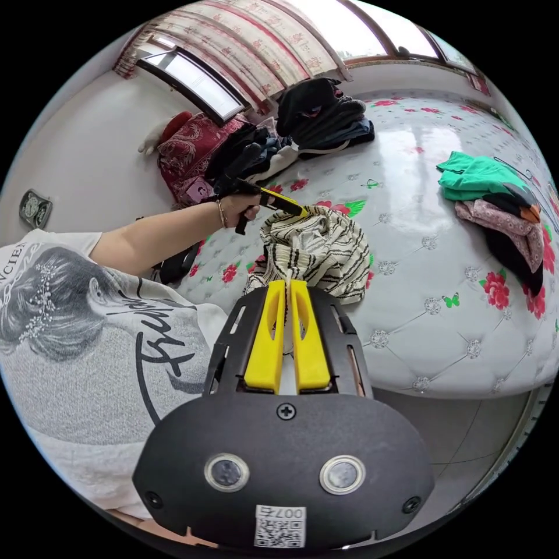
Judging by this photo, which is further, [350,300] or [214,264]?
[214,264]

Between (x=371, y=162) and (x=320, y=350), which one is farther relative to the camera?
(x=371, y=162)

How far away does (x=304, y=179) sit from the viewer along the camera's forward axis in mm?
544

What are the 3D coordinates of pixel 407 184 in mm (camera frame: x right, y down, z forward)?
(330, -263, 302)

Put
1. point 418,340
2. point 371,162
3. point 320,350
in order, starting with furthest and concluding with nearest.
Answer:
point 371,162 > point 418,340 > point 320,350

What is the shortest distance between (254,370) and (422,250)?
13.88 inches

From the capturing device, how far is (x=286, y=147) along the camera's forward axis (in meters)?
0.683

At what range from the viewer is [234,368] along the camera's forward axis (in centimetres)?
6.3

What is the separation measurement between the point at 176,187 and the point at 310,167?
4.123 ft

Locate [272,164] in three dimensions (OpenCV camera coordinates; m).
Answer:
(-0.039, -0.572, 0.651)

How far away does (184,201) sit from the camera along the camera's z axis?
109.7cm

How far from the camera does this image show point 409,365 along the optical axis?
193mm

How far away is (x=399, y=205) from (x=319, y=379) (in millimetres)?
423

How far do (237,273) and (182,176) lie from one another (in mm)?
1245

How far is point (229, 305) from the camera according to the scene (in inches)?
18.32

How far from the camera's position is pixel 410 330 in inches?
8.36

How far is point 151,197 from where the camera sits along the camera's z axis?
1083 mm

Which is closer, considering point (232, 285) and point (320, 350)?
point (320, 350)

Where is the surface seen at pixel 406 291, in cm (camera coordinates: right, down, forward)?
(22.2, 1.0, 23.9)

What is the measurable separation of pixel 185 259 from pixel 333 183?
0.766 m

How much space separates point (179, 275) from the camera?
76.5 cm

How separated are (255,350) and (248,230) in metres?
0.582

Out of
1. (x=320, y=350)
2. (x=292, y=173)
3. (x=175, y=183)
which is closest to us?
(x=320, y=350)
